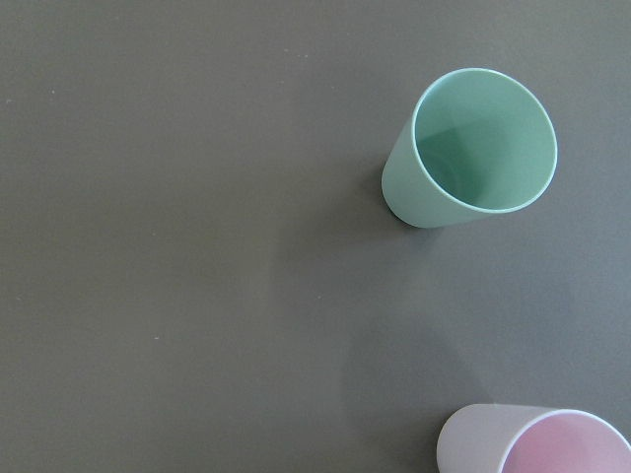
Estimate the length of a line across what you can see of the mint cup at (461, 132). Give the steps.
True size: about 7.5 cm
Opposite edges: (448, 72), (481, 218)
Apparent size = sqrt((481 - 448)^2 + (218 - 72)^2) = 150 px
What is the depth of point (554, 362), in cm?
29.7
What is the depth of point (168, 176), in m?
0.277
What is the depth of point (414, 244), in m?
0.296
